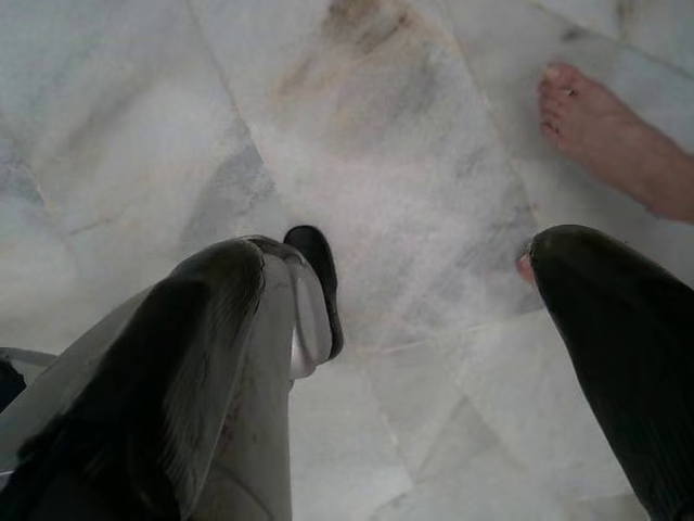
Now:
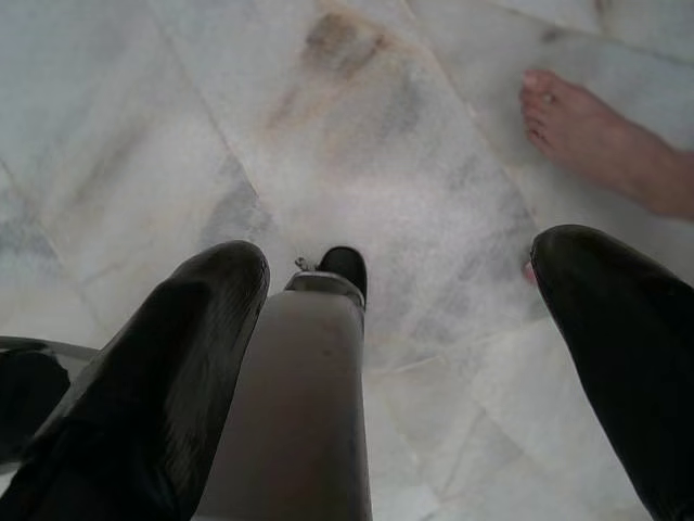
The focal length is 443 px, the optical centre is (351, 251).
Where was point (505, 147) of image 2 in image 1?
[515, 140]
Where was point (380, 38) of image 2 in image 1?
[403, 16]
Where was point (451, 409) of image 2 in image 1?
[434, 394]
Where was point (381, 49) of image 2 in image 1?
[403, 27]
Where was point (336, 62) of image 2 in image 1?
[356, 34]
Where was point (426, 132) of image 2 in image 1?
[439, 117]
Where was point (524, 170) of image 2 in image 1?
[530, 165]
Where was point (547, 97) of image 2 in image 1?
[567, 91]
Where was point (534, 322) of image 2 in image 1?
[523, 316]
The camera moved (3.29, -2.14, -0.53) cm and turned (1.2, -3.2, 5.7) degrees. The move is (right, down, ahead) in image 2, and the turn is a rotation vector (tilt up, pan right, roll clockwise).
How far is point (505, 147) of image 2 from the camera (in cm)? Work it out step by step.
Match in image 1: (515, 140)
Lens distortion: small
Corrected for the turn = (515, 140) rotated by (-1.2, 3.2, -5.7) degrees = (531, 130)
Parallax in x = 531 - 505 = 26 px
Pixels from centre = 531 - 351 = 180 px
Depth = (focal length * move right - pixels from centre * move ahead) / parallax = (443 * 3.29 - 180 * (-0.53)) / 26 = (1457.47 - (-95.4)) / 26 = 1552.87 / 26 = 59.7 cm
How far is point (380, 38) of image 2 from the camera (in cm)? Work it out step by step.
Match in image 1: (403, 16)
Lens distortion: small
Corrected for the turn = (403, 16) rotated by (-1.2, 3.2, -5.7) degrees = (404, 21)
Parallax in x = 404 - 380 = 24 px
Pixels from centre = 404 - 351 = 53 px
Depth = (focal length * move right - pixels from centre * move ahead) / parallax = (443 * 3.29 - 53 * (-0.53)) / 24 = (1457.47 - (-28.09)) / 24 = 1485.56 / 24 = 61.9 cm
